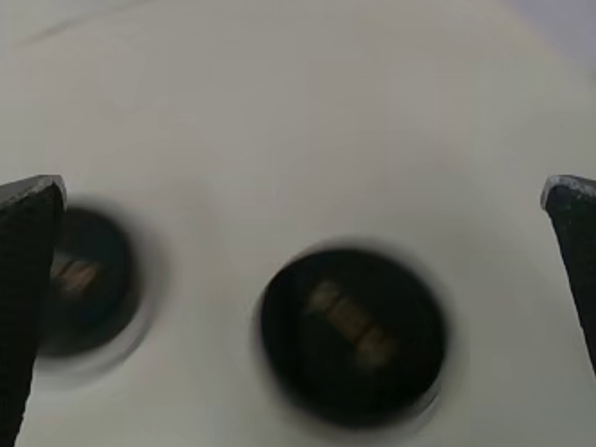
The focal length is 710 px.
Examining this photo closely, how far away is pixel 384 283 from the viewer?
0.20 meters

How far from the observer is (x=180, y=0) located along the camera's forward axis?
0.33m

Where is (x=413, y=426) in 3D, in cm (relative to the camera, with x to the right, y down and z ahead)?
(3.0, 5.3, 19.9)

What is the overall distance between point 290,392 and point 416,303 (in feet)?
0.14

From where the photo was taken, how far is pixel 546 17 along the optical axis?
283 mm

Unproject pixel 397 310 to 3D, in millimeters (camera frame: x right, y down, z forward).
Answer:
(26, 23, 198)

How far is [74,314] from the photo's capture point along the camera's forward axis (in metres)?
0.20

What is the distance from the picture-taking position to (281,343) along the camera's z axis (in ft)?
0.64

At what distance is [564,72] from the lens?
0.28m

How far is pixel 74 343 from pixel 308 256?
7.2cm

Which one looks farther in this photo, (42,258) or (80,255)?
(80,255)

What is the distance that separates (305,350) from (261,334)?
0.01 metres

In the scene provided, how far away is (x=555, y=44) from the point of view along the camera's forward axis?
0.940ft

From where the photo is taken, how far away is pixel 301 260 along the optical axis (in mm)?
207

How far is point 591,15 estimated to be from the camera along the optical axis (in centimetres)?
25.9

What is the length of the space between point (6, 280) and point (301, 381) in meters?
0.12

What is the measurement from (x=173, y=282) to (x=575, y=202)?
159 mm

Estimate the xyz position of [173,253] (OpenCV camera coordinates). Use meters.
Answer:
(-0.042, 0.010, 0.240)
